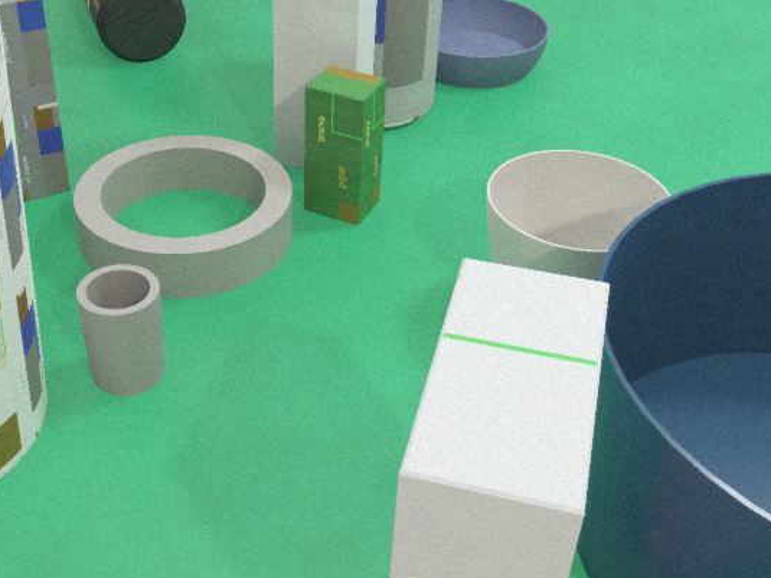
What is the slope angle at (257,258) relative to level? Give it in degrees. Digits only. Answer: 90
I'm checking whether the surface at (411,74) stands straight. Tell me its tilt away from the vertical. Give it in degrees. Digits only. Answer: 0
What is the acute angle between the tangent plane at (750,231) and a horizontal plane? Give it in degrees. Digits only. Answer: 89
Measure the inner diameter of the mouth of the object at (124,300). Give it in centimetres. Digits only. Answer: 2.4
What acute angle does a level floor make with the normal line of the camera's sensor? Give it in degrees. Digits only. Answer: 38
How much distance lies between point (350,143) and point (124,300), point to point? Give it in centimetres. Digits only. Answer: 13.2
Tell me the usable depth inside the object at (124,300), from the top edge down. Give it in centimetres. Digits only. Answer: 4.0
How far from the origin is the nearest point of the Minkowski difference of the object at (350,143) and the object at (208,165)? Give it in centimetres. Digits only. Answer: 0.9
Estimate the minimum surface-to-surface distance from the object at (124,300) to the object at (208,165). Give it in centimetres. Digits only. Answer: 3.3
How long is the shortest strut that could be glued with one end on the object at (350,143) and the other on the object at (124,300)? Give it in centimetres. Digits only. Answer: 12.0
